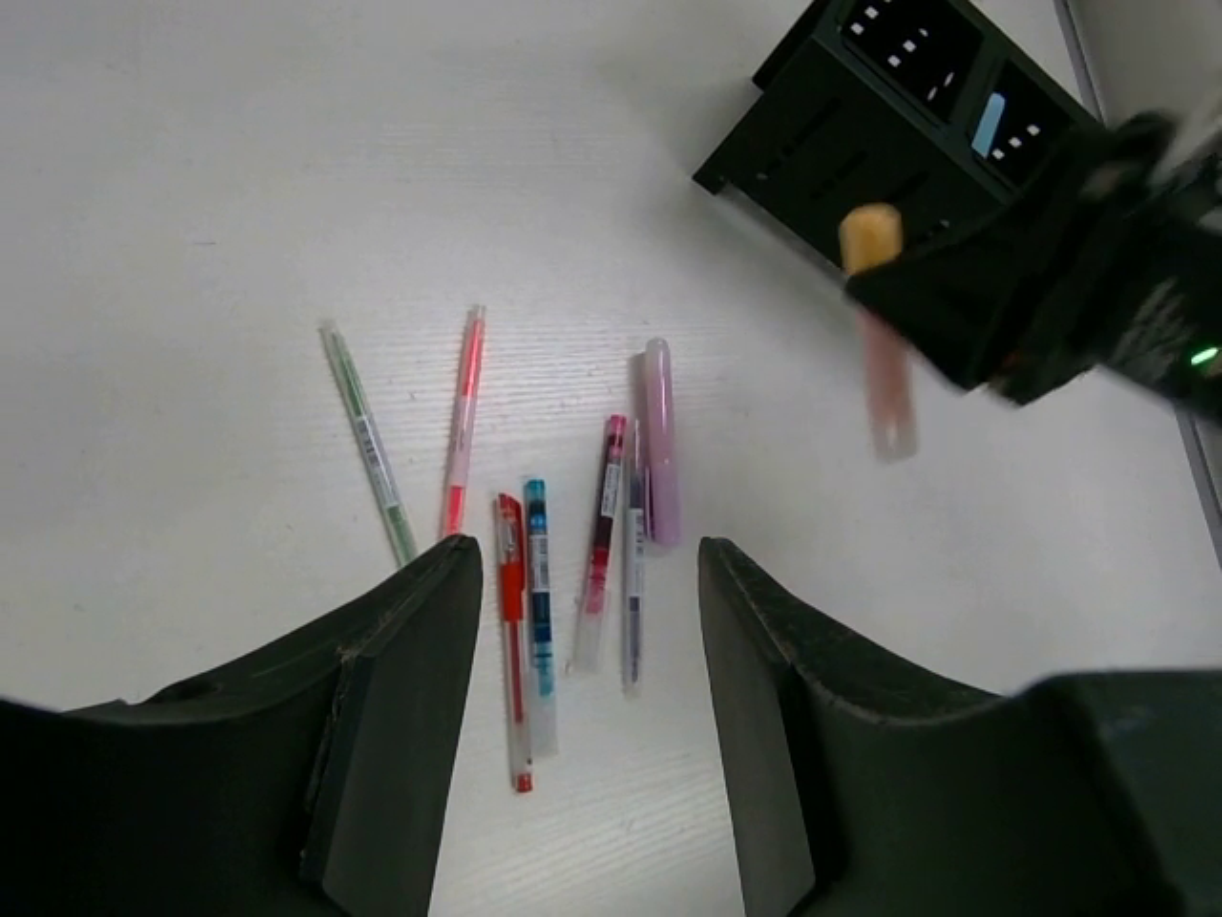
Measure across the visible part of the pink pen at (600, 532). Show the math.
True span ≈ 14.0 cm
Edges: (584, 671), (615, 415)
Span in the image = √((615 − 584)² + (671 − 415)²) = 258 px
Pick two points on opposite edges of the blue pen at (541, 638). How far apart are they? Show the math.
True span ≈ 14.0 cm
Edges: (537, 480), (544, 755)
Span in the image = √((544 − 537)² + (755 − 480)²) = 275 px
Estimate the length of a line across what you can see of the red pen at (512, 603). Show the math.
True span ≈ 14.7 cm
Edges: (508, 495), (520, 791)
Span in the image = √((520 − 508)² + (791 − 495)²) = 296 px
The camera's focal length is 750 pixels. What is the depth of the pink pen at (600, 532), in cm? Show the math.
Distance = focal length × true span / span in the image = 750 × 14.0 / 258 = 40.7 cm
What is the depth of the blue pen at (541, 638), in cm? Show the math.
Distance = focal length × true span / span in the image = 750 × 14.0 / 275 = 38.2 cm
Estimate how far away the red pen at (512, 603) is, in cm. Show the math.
Distance = focal length × true span / span in the image = 750 × 14.7 / 296 = 37.2 cm
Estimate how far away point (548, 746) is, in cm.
37.6
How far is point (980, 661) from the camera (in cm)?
49.0
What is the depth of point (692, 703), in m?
0.412
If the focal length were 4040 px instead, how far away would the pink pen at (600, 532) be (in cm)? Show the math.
Distance = focal length × true span / span in the image = 4040 × 14.0 / 258 = 219.2 cm
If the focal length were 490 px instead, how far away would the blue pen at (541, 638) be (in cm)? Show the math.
Distance = focal length × true span / span in the image = 490 × 14.0 / 275 = 24.9 cm
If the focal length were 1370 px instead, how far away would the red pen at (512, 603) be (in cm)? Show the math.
Distance = focal length × true span / span in the image = 1370 × 14.7 / 296 = 68.0 cm
